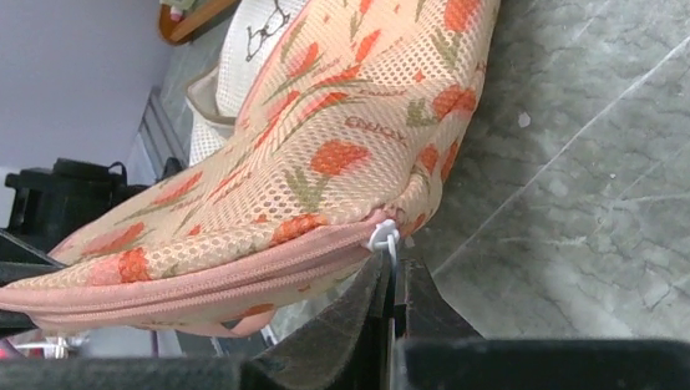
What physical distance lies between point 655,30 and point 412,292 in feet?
0.547

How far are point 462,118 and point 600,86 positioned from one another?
0.060m

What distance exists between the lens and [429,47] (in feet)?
0.795

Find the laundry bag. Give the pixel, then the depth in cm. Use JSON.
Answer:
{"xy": [350, 112], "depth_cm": 20.2}

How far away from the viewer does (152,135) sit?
789 millimetres

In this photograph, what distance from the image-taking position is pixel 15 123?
30.64 inches

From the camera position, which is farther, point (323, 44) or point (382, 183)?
point (323, 44)

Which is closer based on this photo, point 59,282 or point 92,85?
point 59,282

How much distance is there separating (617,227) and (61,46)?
75.1cm

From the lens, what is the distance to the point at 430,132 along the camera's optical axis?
0.213 meters

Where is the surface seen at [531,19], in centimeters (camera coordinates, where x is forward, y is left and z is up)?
(25.1, -9.0, 8.5)

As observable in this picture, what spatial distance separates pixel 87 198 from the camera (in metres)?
0.517

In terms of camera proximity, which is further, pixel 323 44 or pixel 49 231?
pixel 49 231

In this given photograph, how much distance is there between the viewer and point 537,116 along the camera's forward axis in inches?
9.45

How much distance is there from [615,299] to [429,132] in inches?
3.83

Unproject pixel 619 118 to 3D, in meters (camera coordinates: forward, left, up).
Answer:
(0.206, -0.111, 0.031)

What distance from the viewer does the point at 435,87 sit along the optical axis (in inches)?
9.04

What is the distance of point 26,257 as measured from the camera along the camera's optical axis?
0.229 meters
